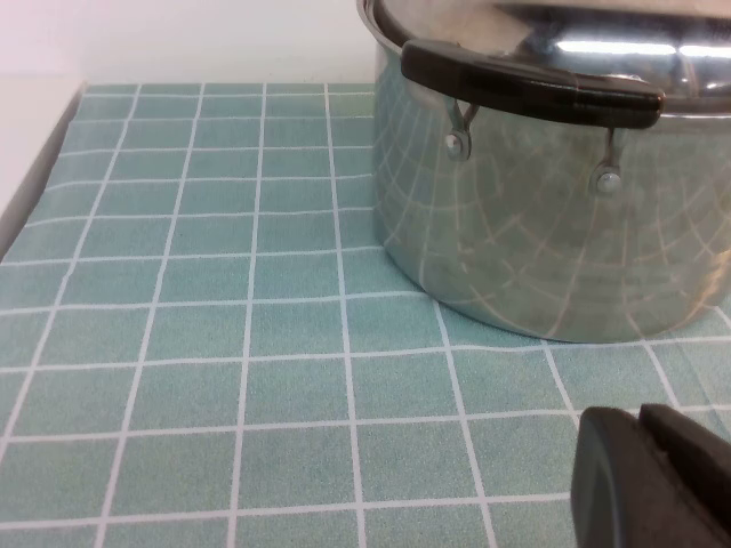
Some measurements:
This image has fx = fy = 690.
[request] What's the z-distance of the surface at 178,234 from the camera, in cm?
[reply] 42.2 centimetres
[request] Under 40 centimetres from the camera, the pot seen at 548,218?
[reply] yes
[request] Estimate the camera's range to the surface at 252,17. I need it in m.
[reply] 0.561 metres
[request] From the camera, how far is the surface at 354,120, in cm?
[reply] 54.2 centimetres
